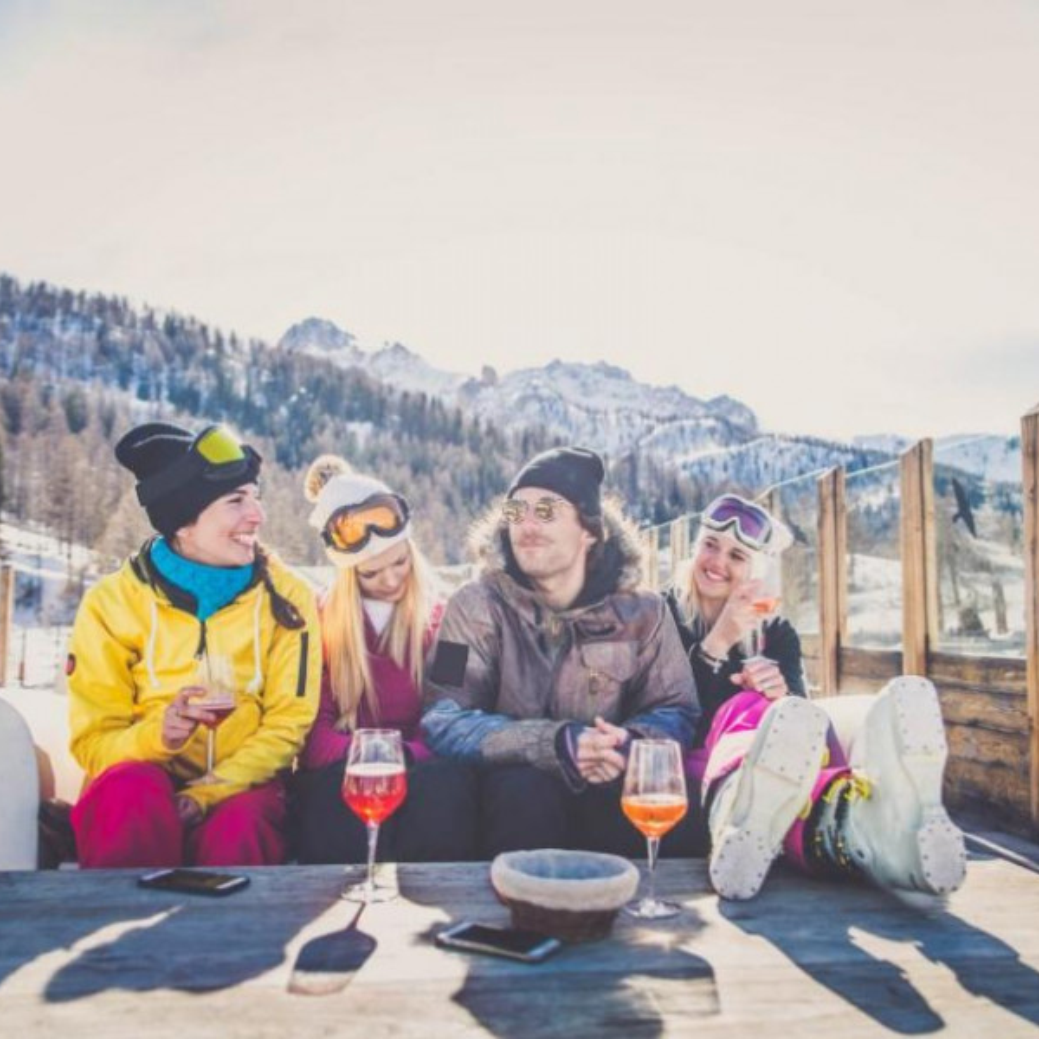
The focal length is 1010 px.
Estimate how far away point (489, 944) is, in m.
1.29
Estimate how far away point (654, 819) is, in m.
1.57
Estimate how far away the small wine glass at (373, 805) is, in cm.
160.6
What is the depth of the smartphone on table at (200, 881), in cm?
157.6
